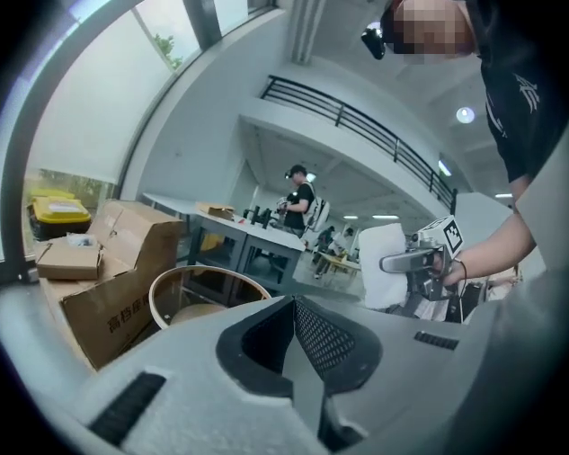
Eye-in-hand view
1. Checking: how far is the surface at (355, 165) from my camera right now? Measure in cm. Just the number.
231.3
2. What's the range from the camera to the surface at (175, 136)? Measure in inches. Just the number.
40.7
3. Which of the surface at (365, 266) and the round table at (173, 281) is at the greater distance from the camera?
round table at (173, 281)
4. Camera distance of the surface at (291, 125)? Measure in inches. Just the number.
79.8
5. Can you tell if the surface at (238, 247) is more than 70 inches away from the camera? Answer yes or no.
no
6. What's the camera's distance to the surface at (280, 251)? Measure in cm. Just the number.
93.7
